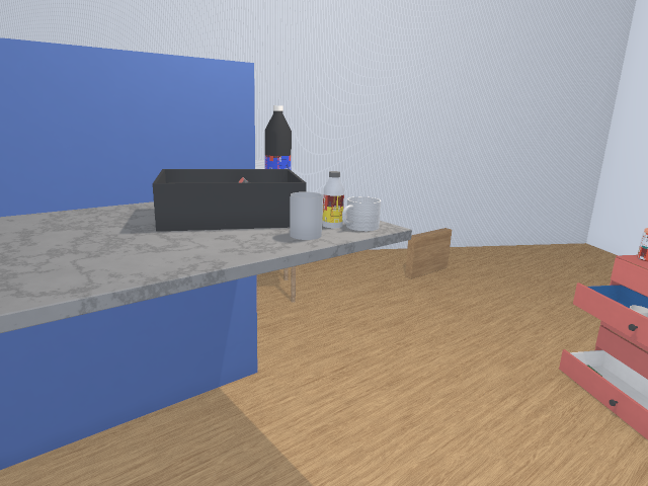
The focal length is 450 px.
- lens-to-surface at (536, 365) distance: 2.26 m
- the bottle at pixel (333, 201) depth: 1.20 m
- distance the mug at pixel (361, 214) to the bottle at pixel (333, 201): 0.08 m
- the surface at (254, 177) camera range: 1.40 m
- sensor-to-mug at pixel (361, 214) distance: 1.19 m
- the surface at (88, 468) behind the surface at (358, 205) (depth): 0.35 m
